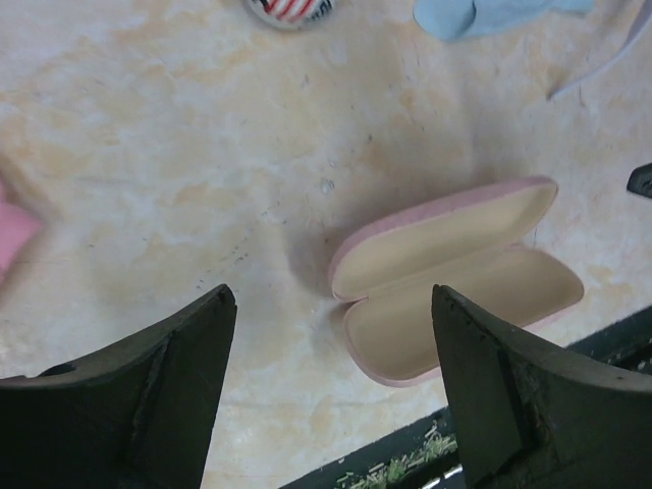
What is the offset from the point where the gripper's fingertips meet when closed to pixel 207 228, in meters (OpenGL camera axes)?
(-0.071, 0.028, -0.075)

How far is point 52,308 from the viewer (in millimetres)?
199

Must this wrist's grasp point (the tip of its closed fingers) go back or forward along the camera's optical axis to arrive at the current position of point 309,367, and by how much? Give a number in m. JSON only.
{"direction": "forward", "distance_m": 0.091}

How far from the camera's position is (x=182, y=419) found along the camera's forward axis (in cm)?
9.8

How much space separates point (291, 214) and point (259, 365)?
0.090 m

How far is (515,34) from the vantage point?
0.989ft

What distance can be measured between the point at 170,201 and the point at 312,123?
9.6 centimetres

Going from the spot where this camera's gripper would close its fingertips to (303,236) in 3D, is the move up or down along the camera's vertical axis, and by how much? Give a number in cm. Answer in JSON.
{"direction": "up", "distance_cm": 2.4}

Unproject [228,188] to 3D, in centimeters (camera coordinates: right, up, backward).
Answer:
(-5.9, 3.2, -22.9)

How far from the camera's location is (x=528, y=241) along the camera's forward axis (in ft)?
0.974

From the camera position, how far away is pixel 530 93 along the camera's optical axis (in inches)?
11.95

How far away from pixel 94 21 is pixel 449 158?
22.8cm

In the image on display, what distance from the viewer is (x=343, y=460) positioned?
24.8cm

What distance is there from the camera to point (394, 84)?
26.6cm

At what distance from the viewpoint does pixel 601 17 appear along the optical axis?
0.332m

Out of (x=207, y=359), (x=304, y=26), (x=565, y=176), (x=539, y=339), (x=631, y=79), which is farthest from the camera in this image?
(x=631, y=79)

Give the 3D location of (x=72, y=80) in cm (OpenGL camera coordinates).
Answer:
(-13.5, 8.6, -20.5)

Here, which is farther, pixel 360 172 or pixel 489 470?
pixel 360 172

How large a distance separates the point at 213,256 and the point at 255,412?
0.305 feet

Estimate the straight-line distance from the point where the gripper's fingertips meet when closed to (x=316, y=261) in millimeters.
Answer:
96

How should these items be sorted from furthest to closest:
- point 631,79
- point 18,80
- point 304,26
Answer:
1. point 631,79
2. point 304,26
3. point 18,80

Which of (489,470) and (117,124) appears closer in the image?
(489,470)

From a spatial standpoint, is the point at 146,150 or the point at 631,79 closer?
the point at 146,150

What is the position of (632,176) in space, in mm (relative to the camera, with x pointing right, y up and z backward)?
(132, 30, -172)

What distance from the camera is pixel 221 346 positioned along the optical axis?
131 mm

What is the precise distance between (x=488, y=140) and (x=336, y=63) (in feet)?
0.405

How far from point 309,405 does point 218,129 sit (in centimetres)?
17.1
